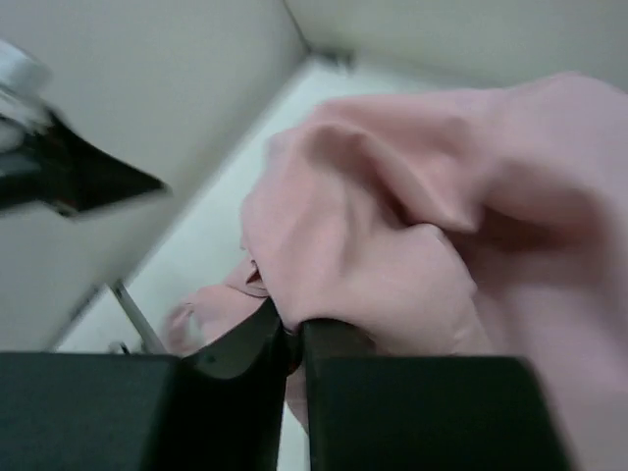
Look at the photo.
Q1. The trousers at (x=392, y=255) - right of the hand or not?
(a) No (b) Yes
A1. (b)

